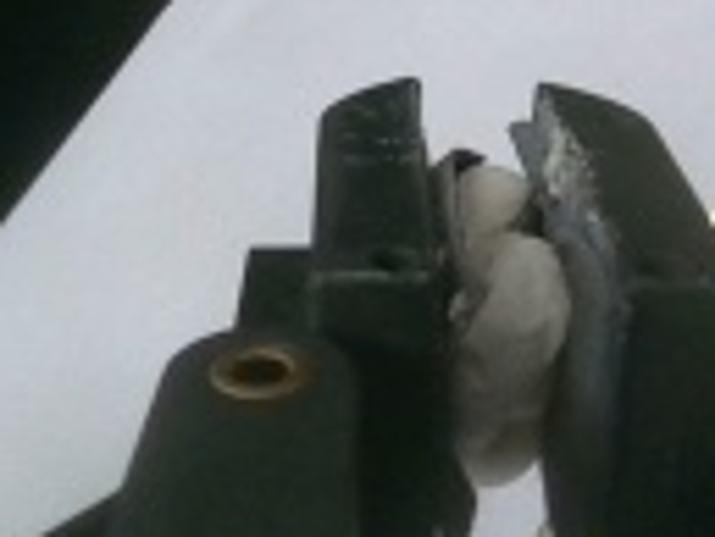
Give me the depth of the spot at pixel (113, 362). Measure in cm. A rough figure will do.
about 38 cm

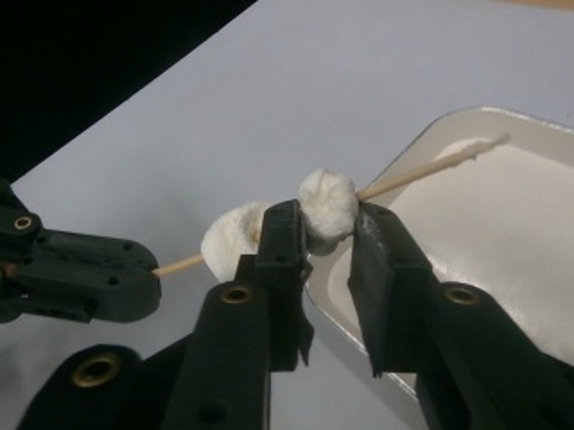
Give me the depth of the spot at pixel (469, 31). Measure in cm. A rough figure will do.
about 29 cm

